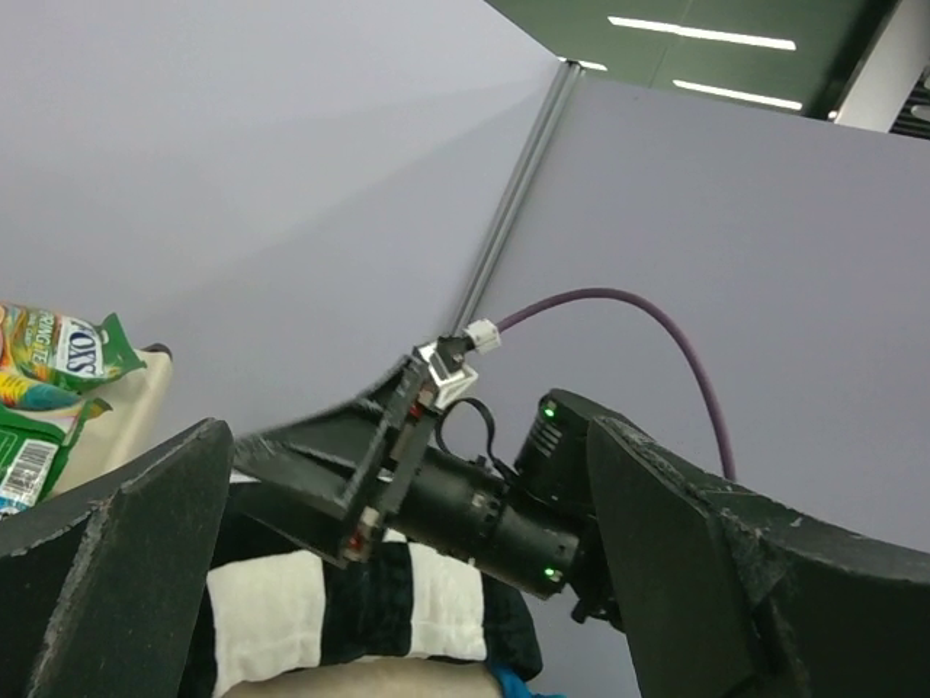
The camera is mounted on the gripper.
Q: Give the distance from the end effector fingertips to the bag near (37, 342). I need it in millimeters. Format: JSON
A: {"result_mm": 421}
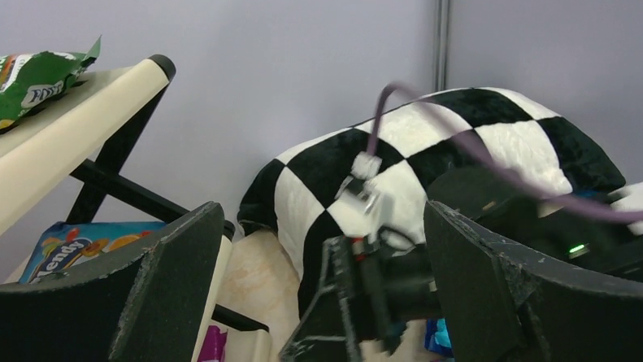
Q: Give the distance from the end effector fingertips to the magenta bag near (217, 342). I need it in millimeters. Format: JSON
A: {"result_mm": 411}
